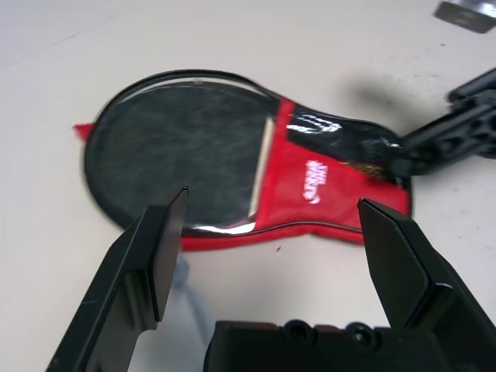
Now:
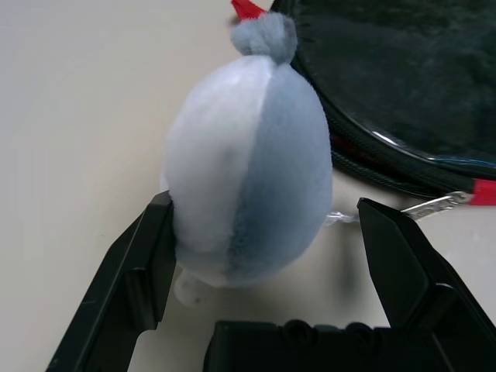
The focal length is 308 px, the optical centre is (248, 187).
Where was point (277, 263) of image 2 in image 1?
out of view
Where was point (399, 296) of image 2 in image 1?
on the gripper
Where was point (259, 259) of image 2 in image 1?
out of view
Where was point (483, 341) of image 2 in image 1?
on the gripper
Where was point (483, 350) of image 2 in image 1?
on the gripper
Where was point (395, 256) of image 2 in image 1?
on the gripper
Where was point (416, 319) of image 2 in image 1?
on the gripper
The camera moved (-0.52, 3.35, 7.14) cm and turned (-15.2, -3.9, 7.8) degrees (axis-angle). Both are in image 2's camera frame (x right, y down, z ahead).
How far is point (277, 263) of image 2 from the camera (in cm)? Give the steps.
Match in image 1: out of view, so can't triangulate
Depth ≈ 11.2 cm
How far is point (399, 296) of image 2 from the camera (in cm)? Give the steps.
Match in image 1: it moves with the camera, so can't triangulate
Depth ≈ 9.2 cm
